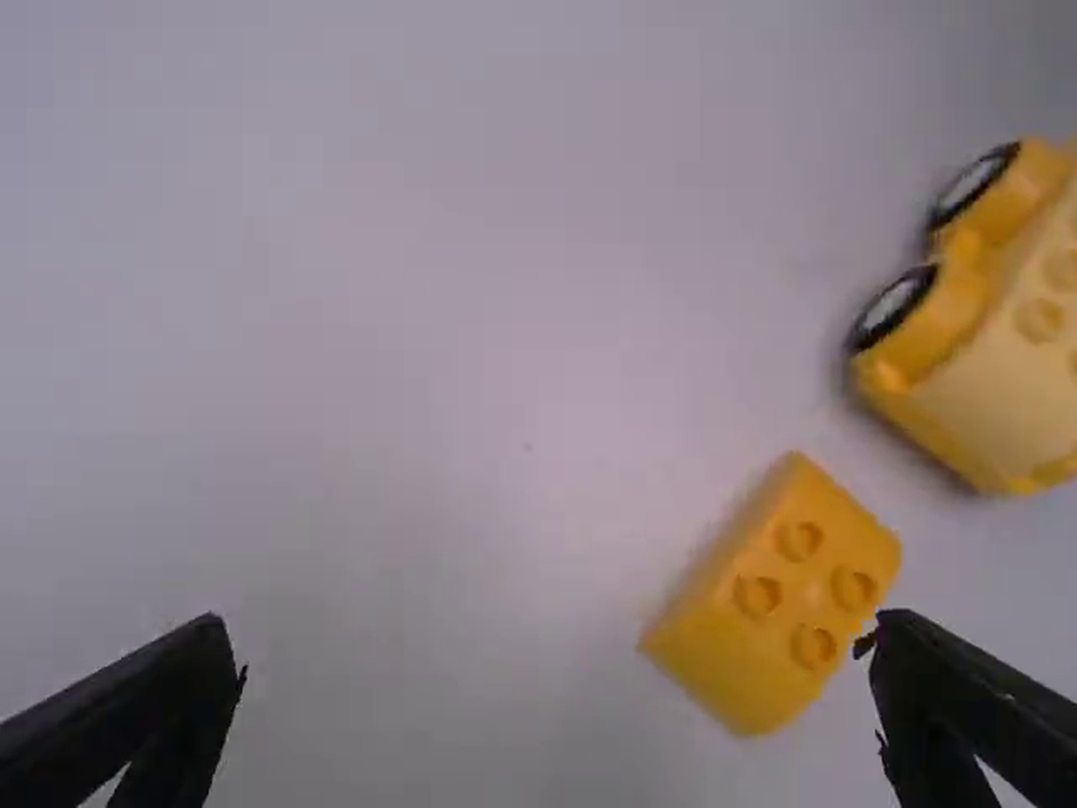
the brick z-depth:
14.4 centimetres
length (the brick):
6.0 centimetres
